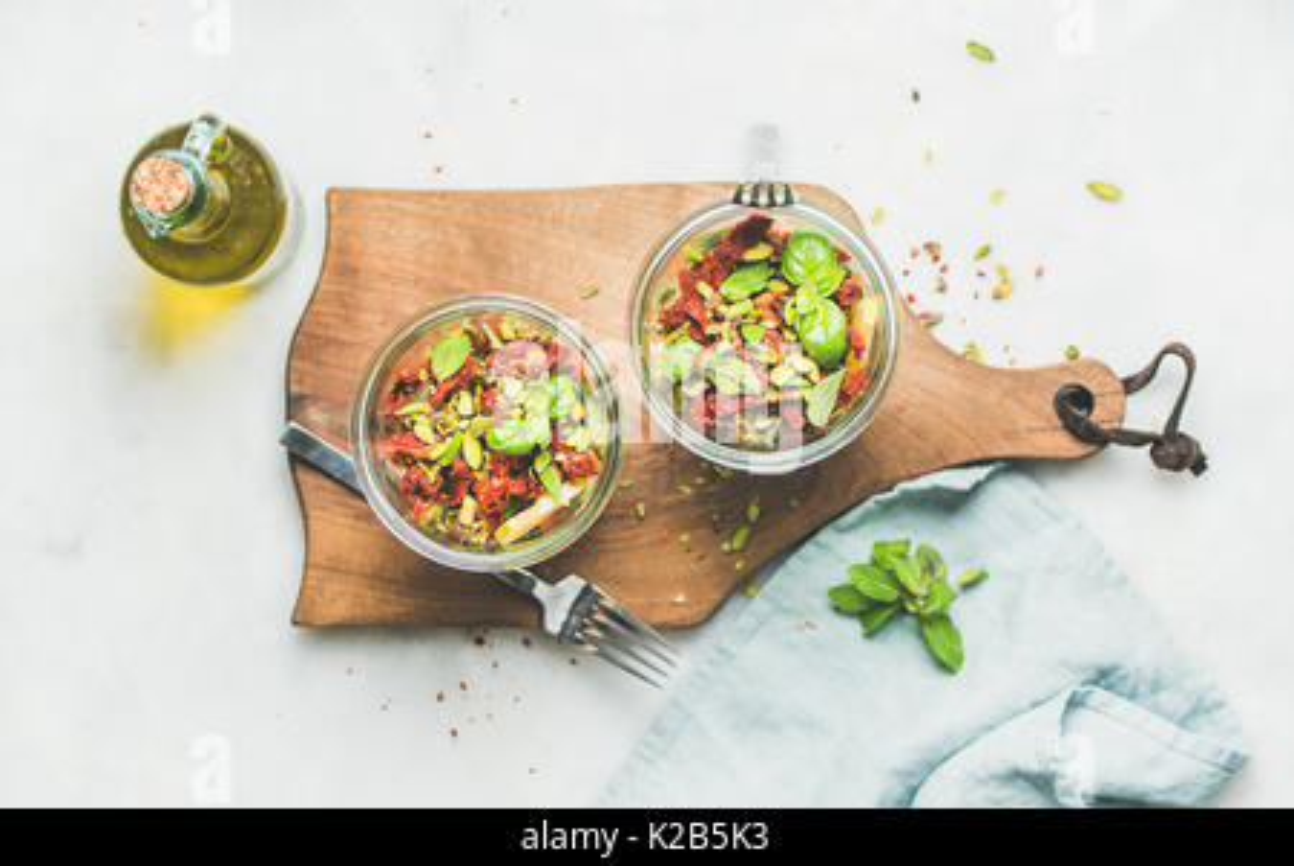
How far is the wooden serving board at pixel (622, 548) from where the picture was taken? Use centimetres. 60.6
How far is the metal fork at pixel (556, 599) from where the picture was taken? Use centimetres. 59.8
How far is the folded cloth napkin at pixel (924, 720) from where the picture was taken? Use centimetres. 61.6
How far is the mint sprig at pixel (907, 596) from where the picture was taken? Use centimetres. 60.9
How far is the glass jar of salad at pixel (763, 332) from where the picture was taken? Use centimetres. 55.5
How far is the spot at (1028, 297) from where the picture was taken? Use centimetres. 63.4
